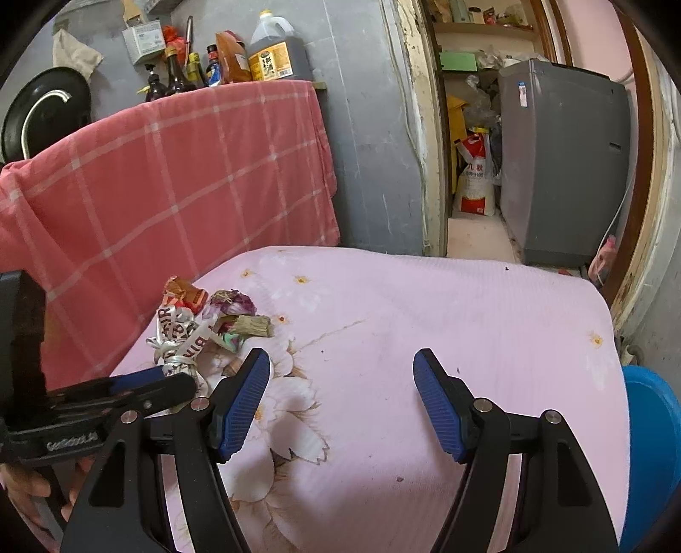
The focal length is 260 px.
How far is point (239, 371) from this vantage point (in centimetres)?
9.5

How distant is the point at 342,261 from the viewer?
0.897 ft

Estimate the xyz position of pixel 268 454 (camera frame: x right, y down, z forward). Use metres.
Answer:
(-0.037, 0.091, 0.115)

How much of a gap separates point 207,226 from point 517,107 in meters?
1.15

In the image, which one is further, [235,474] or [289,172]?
[289,172]

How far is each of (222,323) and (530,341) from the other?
23.6 centimetres

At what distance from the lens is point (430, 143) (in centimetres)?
51.4

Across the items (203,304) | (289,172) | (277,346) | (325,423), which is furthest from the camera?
(289,172)

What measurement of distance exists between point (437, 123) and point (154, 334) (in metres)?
0.67

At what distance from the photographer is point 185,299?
0.746ft

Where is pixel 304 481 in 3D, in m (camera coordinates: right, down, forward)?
(-0.017, 0.096, 0.100)

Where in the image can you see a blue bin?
(649, 447)

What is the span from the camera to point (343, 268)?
26.2 cm

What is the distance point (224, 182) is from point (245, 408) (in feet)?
1.10

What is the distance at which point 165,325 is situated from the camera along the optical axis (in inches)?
6.68

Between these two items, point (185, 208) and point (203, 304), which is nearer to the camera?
point (203, 304)

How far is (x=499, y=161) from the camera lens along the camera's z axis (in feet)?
3.70

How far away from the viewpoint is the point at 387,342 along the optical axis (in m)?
0.17
